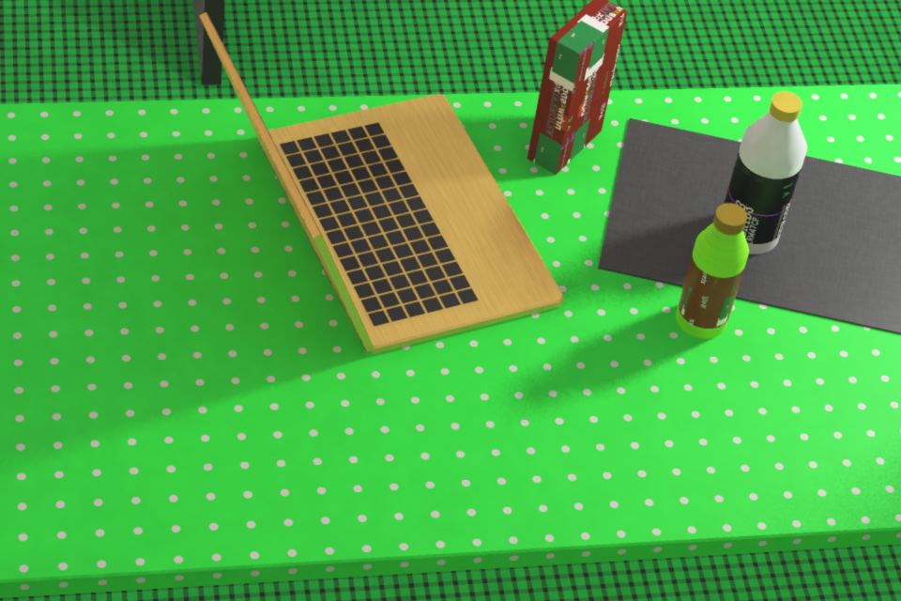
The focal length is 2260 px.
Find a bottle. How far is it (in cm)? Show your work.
Position in the image: (769, 171)
Edges: (735, 162), (797, 181)
Size in pixels = sqrt((797 - 735)**2 + (181 - 162)**2) = 65 px
Physical size ~ 6.3 cm
Distance from the camera = focal length * physical size / size in pixels = 2260 * 6.3 / 65 = 219.0 cm
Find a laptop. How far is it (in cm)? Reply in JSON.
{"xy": [404, 219], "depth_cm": 229.1}
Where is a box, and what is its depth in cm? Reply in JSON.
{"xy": [576, 84], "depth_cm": 228.5}
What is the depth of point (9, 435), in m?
2.071
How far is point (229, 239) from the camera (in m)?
2.264
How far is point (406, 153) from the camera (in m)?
2.356
